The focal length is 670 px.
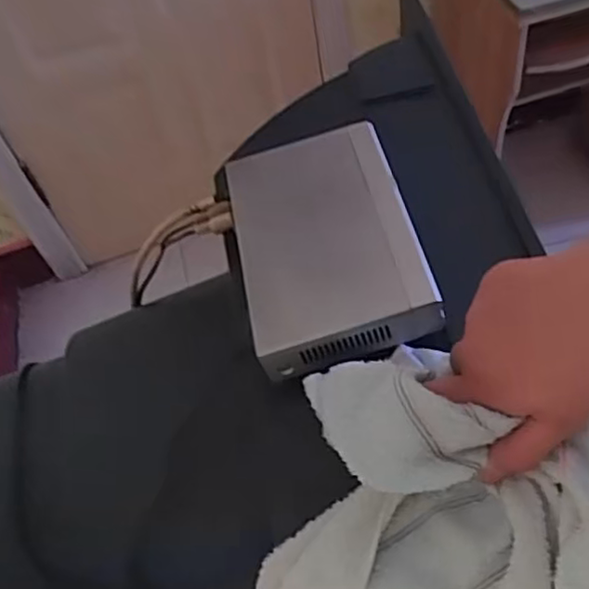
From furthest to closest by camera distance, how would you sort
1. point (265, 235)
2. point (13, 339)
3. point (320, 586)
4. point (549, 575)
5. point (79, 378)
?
point (13, 339) → point (79, 378) → point (265, 235) → point (320, 586) → point (549, 575)

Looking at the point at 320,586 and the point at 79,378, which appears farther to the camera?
the point at 79,378

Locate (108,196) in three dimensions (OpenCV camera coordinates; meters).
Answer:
(-0.425, -0.220, 1.751)

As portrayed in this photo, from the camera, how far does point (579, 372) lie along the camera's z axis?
0.31 metres

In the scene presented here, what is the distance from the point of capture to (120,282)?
75.30 inches

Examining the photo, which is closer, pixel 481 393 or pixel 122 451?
pixel 481 393

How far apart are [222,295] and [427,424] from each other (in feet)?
0.92

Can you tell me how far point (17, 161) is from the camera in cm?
165.8

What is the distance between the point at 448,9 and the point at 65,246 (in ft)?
3.55

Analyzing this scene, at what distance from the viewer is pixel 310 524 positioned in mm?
382

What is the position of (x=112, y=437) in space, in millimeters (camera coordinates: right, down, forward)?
(-136, 113, 542)

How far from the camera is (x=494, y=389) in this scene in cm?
33.7

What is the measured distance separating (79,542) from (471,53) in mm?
1528

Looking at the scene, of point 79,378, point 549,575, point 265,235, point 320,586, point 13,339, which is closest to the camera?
point 549,575

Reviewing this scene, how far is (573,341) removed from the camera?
0.31 m

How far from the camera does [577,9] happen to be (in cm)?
118.5

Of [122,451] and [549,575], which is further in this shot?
[122,451]

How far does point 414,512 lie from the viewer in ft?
1.21

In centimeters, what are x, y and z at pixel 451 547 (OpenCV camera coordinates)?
(8.6, 14.0, 34.7)

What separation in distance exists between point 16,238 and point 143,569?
1.41m

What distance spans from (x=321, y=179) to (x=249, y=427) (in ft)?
0.64

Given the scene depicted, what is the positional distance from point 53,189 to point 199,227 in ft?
4.21

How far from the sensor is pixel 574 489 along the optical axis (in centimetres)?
31.9
